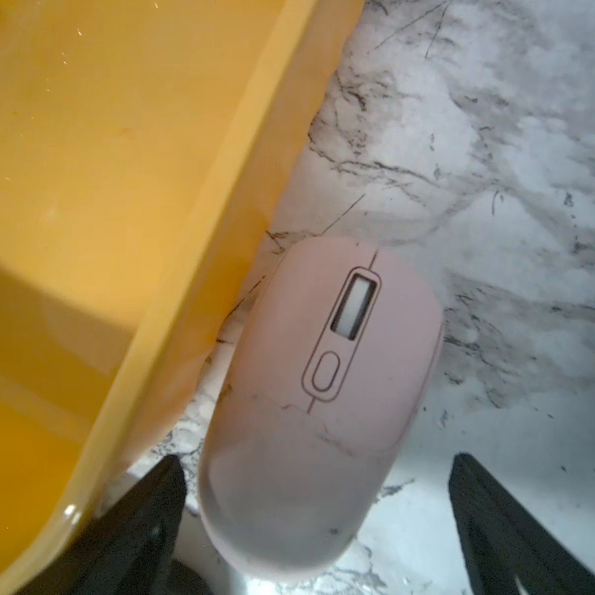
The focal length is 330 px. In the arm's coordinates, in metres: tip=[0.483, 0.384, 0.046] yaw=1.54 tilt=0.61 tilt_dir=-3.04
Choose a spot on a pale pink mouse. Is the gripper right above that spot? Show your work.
Pale pink mouse: pixel (320, 401)
Going straight down, the gripper lands at: (323, 481)
Offset right in the image: about -0.001 m
Offset up in the image: about 0.022 m
Image right, in the arm's axes = (cos(yaw), sin(yaw)) = (cos(1.54), sin(1.54)) = (0.031, 1.000)
Image up, in the arm's axes = (-sin(yaw), cos(yaw)) = (-1.000, 0.031)
Move = offset right * image right + offset up * image up = -0.001 * (0.031, 1.000) + 0.022 * (-1.000, 0.031) = (-0.022, 0.000) m
Goal = tip + move = (0.483, 0.384) + (-0.022, 0.000) = (0.461, 0.384) m
Distance to move = sqrt((-0.022)^2 + 0.000^2) = 0.022 m
Lined up (within 0.02 m)? 0.022 >= 0.02, so no
